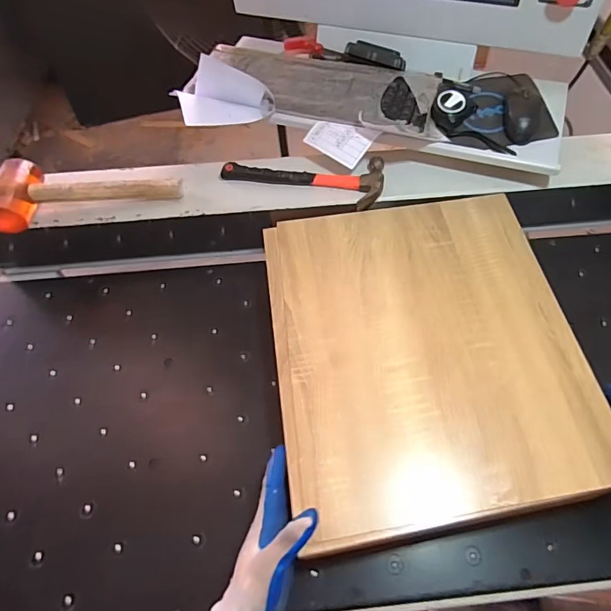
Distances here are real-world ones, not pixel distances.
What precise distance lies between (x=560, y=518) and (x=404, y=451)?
9.31 inches

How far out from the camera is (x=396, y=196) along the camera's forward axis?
2.389 feet

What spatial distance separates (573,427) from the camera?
1.680 feet

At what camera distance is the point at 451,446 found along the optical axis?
1.696ft

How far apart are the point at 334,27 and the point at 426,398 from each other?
0.698 metres

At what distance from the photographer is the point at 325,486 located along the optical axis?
20.14 inches

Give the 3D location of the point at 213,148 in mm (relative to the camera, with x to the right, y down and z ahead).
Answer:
(-488, -861, 2408)

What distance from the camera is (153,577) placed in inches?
23.48

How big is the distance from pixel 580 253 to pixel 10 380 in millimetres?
972

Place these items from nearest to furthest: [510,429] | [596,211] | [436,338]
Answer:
[510,429]
[436,338]
[596,211]

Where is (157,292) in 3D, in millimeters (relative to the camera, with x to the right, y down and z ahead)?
(-252, -26, 801)

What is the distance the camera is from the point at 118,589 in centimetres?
59.7

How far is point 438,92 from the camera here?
701mm

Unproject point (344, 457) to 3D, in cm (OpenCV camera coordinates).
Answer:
(4.9, 17.3, 52.6)

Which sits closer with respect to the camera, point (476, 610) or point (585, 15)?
point (585, 15)

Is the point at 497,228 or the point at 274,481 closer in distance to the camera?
the point at 274,481

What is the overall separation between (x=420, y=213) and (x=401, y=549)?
0.474 meters

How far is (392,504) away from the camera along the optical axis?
503 millimetres

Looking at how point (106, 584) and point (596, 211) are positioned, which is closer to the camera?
point (106, 584)

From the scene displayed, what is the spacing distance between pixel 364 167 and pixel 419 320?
0.990 ft

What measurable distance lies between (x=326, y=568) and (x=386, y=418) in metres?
0.202

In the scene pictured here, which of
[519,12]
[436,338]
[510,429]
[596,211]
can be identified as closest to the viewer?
[510,429]

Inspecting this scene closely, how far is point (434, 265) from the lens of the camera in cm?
64.1
